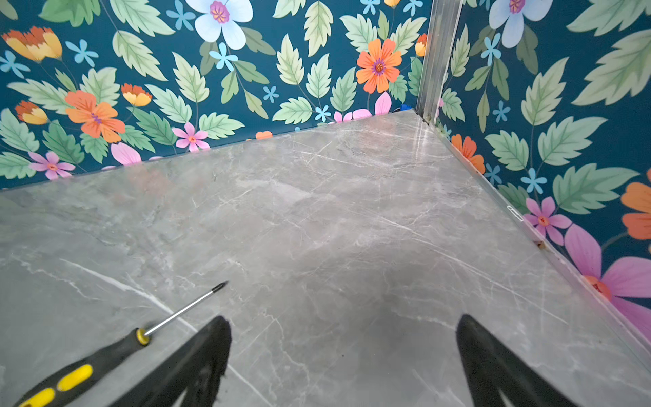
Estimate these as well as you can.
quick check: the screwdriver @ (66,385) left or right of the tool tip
left
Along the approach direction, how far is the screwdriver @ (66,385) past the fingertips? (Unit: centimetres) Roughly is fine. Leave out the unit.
4
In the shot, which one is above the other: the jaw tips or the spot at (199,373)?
the jaw tips
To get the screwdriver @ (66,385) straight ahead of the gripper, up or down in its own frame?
down
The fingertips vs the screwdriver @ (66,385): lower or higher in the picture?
higher
